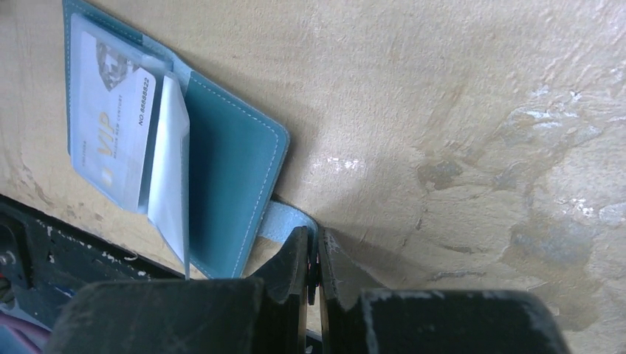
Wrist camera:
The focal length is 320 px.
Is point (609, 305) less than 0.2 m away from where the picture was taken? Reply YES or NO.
YES.
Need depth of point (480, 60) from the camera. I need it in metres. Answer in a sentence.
From where the picture was taken, point (480, 60) is about 0.10 m away.
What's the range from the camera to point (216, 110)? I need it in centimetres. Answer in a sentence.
The depth of point (216, 110) is 15 cm.
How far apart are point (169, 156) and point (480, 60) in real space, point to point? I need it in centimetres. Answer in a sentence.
As the crow flies, point (169, 156) to point (480, 60) is 14 cm.
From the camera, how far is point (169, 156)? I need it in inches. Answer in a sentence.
The z-distance from the camera to point (169, 156) is 6 in.
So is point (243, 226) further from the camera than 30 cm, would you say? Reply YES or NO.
NO.
